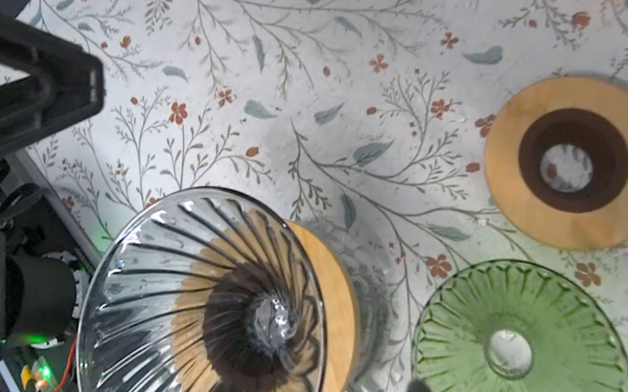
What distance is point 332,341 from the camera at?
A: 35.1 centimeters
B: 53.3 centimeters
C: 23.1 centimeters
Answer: C: 23.1 centimeters
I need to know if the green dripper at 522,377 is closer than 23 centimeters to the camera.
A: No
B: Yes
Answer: A: No
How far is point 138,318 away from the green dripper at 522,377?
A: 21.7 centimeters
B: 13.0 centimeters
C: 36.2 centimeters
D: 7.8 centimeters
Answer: A: 21.7 centimeters
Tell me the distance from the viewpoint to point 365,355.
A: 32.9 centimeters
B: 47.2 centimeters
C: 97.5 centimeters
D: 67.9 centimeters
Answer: A: 32.9 centimeters
